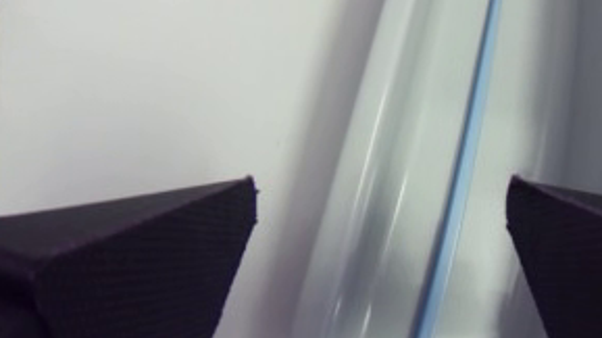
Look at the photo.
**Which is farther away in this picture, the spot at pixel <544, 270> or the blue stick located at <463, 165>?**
The blue stick located at <463, 165>.

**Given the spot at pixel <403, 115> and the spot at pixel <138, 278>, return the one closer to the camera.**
The spot at pixel <138, 278>.

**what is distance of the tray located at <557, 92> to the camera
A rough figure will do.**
172mm.

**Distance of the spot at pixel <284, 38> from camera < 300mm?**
Yep.

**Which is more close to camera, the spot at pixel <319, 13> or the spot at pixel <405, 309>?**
The spot at pixel <405, 309>.

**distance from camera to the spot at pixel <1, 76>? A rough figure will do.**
216mm.

